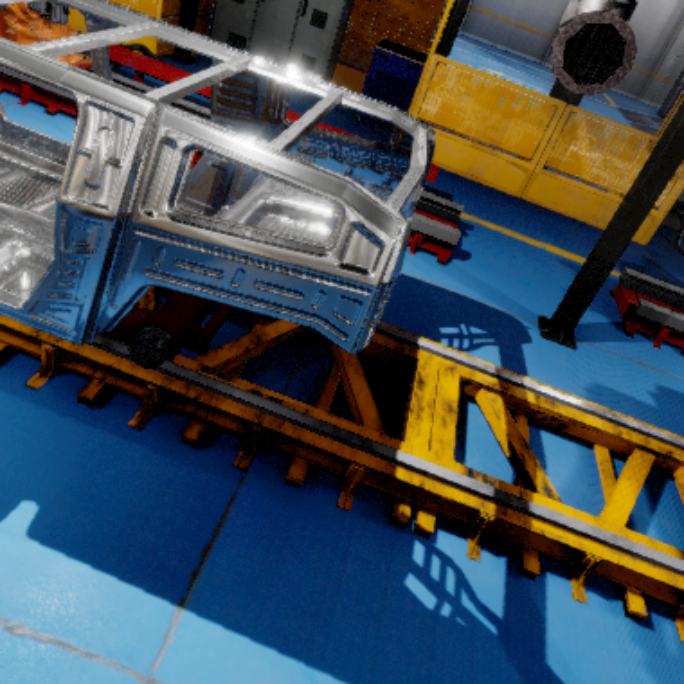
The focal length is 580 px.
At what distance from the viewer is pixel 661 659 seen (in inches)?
132

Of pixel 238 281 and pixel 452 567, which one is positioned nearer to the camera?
pixel 238 281

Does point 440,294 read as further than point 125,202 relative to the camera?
Yes

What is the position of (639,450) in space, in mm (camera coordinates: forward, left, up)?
(4396, -2246, -794)

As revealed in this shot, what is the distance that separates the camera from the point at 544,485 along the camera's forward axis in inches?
151

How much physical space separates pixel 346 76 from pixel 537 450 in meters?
8.01

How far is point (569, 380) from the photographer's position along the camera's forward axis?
5142 mm

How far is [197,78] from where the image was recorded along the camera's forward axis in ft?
9.66

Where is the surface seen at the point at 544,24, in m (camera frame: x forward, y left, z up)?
(20.49, -7.79, 12.21)

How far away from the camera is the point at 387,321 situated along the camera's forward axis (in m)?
5.02

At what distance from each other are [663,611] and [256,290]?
3083 millimetres

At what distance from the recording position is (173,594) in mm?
2873

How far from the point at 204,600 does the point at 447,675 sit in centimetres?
121

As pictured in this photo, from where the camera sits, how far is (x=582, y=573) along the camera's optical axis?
11.6 ft

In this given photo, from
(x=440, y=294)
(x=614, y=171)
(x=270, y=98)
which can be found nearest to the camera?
(x=270, y=98)

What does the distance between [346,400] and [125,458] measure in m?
1.50

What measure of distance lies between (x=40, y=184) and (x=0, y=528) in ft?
9.03

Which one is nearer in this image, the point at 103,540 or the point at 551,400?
the point at 103,540

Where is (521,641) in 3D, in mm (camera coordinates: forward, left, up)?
(3196, -941, -1534)

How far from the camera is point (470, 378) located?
4.38 m

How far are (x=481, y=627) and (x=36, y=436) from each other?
2570 mm

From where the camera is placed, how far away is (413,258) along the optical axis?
19.8 feet

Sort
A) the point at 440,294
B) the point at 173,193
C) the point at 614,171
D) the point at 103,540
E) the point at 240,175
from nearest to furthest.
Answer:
the point at 173,193 → the point at 103,540 → the point at 240,175 → the point at 440,294 → the point at 614,171
